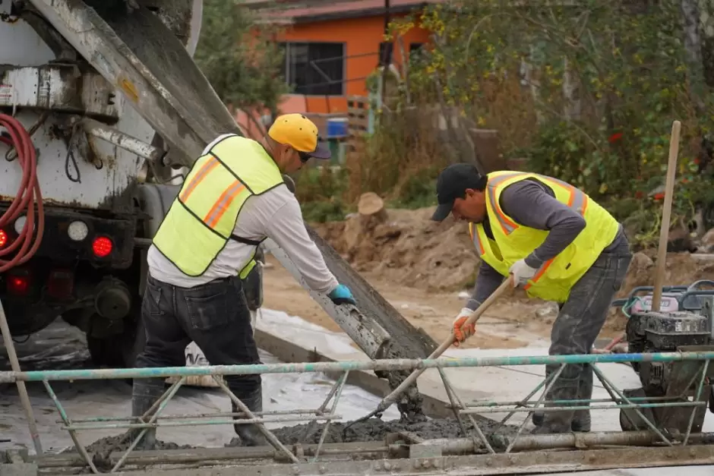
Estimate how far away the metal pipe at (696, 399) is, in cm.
1049.2
